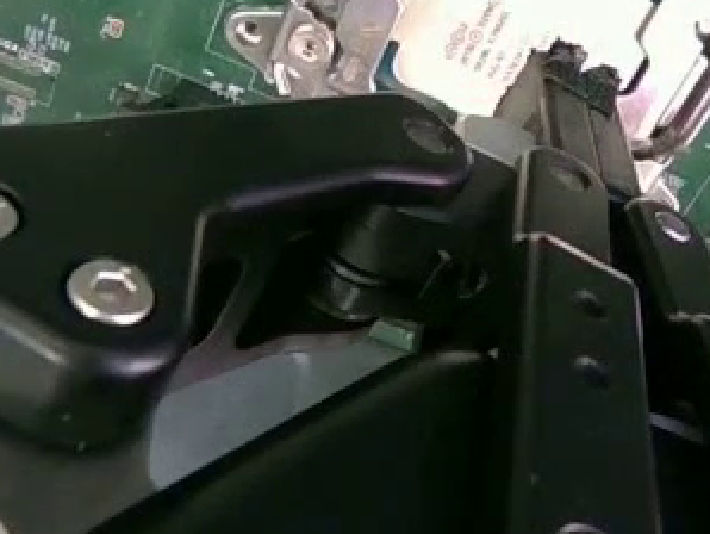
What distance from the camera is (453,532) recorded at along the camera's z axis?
7.2 centimetres

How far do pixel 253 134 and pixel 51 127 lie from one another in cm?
2.0

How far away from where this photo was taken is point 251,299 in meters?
0.104

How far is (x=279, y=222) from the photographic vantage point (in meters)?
0.097

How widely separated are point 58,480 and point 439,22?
4.89 inches

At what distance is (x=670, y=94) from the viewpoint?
0.581 feet

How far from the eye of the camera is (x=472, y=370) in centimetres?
8.8

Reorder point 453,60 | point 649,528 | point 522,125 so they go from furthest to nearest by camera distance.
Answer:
point 453,60
point 522,125
point 649,528

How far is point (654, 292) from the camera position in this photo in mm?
107

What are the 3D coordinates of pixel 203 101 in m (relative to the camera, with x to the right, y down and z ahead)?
(-0.030, -0.034, 0.196)

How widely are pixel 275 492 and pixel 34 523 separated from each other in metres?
0.016

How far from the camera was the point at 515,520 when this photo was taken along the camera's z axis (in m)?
0.066

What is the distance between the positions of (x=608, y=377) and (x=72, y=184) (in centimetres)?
4.9

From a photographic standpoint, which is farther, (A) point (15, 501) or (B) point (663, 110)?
(B) point (663, 110)

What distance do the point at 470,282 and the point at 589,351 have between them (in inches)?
1.03

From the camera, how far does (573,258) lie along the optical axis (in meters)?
0.098

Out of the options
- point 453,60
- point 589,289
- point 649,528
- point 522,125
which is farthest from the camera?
point 453,60

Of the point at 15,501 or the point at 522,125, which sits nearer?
the point at 15,501

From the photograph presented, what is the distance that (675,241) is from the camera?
0.118m

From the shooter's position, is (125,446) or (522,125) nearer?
(125,446)

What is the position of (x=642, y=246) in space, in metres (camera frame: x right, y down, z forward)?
(0.036, -0.002, 0.116)

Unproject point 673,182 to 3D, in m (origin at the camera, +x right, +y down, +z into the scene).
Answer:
(0.068, -0.018, 0.196)
